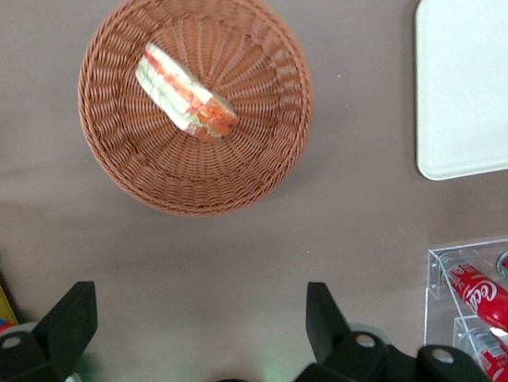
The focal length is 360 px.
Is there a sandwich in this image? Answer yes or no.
yes
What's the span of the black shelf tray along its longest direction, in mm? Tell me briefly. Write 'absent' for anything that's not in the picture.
absent
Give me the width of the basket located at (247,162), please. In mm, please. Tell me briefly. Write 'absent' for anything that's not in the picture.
Around 291 millimeters, I'd say.
